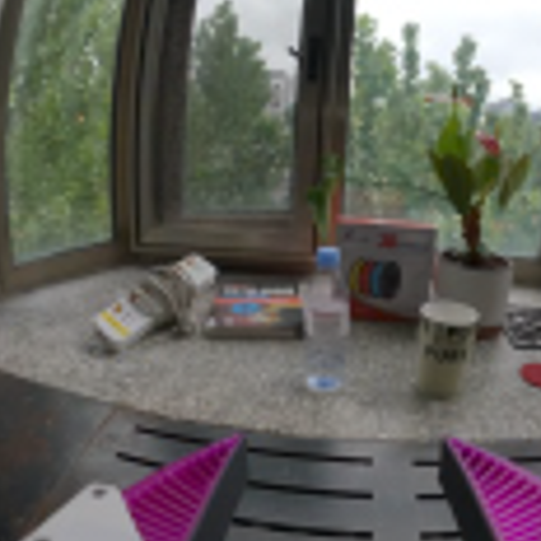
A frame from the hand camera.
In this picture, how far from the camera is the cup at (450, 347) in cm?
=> Estimated at 53.8 centimeters.
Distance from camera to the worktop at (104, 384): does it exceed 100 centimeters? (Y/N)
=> N.
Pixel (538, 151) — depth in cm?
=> Depth: 97.9 centimeters.
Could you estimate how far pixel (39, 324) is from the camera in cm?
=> Approximately 82.7 centimeters.
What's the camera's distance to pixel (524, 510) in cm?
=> Its depth is about 8.1 centimeters.
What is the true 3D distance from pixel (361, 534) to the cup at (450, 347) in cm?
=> Around 30.2 centimeters, point to point.
